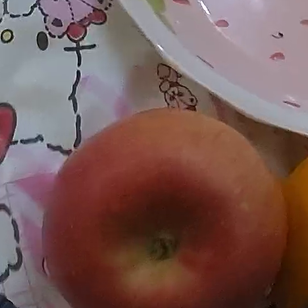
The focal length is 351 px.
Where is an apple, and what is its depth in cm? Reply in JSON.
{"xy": [164, 226], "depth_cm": 8.6}
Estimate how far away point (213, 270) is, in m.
0.086
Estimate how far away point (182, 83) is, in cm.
15.5
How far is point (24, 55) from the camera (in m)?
0.150
